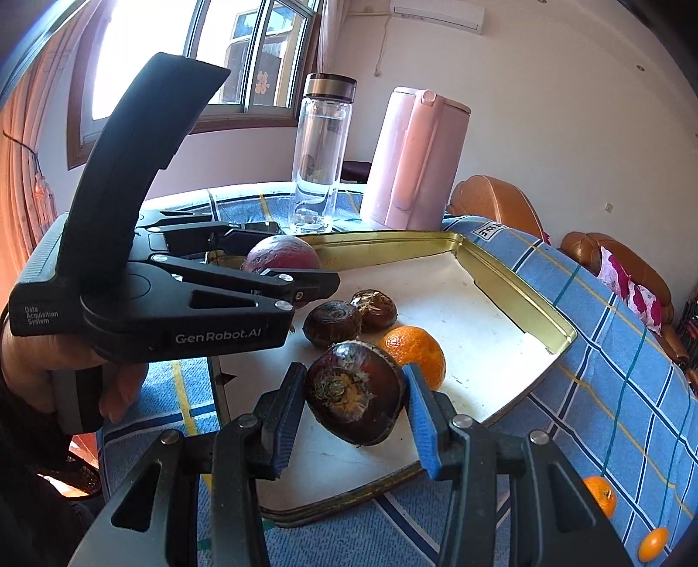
[request] The spot at pixel (311,78): more than 40 centimetres from the lens or not?
[reply] No.
[request] Not the pixel distance, the real one: how far is the spot at pixel (405,258) from the spot at pixel (259,425) (centimetres)? Digits only.
[reply] 26.1
[request] Estimate the true distance between the spot at pixel (449,334) and the spot at pixel (170,349). Give it in centimetres. Digits only.
[reply] 21.2
[request] Report the point-to-point distance between the spot at pixel (311,78) and the spot at pixel (179,409). Give it in centimetres. Digits only.
[reply] 35.3
